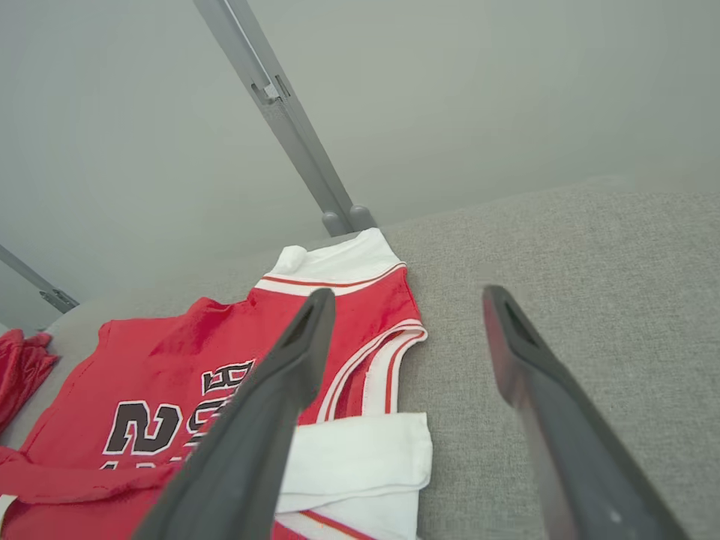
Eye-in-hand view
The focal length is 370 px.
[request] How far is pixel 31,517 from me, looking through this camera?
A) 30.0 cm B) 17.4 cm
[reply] A
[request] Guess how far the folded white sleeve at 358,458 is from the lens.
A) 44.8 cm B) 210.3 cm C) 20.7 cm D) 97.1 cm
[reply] C
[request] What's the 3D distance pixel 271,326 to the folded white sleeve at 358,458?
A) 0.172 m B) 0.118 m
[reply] A
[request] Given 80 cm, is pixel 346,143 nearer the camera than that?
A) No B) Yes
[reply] B
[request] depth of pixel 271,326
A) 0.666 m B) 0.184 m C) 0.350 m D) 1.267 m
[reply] C
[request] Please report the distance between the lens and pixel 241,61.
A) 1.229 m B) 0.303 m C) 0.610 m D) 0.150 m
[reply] C
